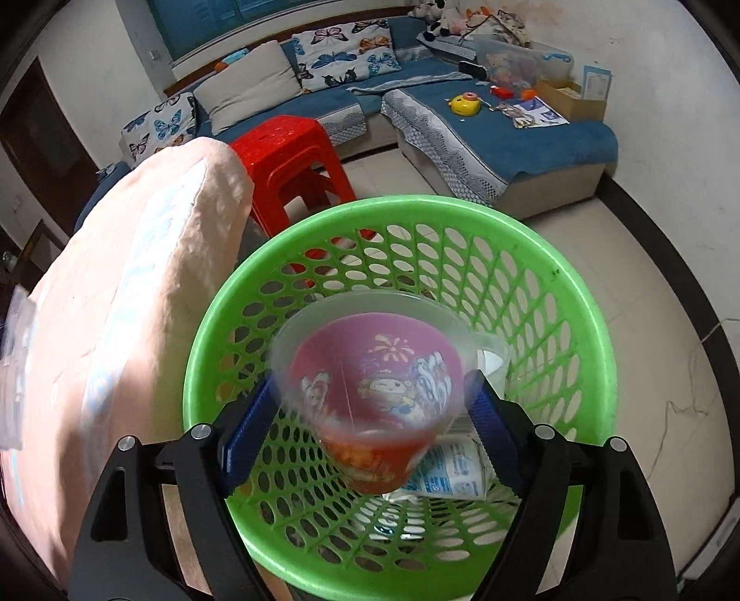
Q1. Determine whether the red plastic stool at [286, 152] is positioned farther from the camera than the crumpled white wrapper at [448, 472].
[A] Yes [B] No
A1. [A]

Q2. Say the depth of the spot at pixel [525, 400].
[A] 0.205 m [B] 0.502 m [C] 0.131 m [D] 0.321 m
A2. [A]

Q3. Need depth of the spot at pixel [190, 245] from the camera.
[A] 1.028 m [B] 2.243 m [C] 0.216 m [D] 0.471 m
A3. [C]

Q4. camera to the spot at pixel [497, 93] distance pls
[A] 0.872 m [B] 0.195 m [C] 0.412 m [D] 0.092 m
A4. [A]

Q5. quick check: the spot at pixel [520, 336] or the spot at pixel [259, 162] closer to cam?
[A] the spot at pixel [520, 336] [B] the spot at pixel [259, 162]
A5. [A]

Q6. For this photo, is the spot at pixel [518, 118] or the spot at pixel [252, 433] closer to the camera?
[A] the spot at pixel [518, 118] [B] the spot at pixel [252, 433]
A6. [B]

